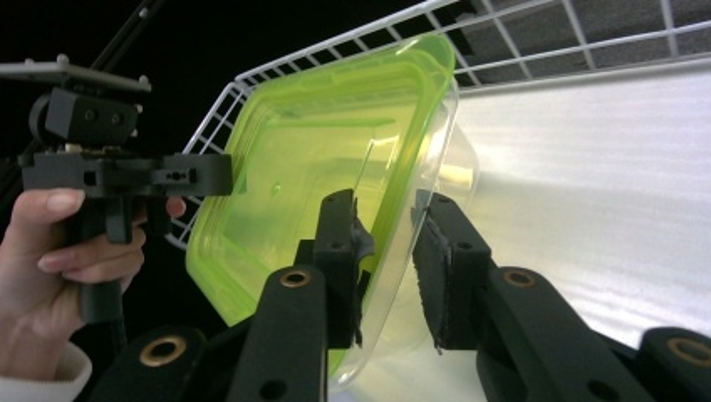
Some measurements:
The spot at pixel (591, 84) appears at a camera distance of 14.2 cm.
The depth of the spot at pixel (32, 335) exceeds that of the spot at pixel (443, 307) by 16.1 cm.
Between the spot at pixel (210, 61) and the spot at pixel (22, 32), the lens is nearest to the spot at pixel (22, 32).
As the crow flies, the spot at pixel (488, 108) to the spot at pixel (22, 32) is 110.5 cm.
Measured from the camera, the spot at pixel (91, 238) is 23.0 cm away.
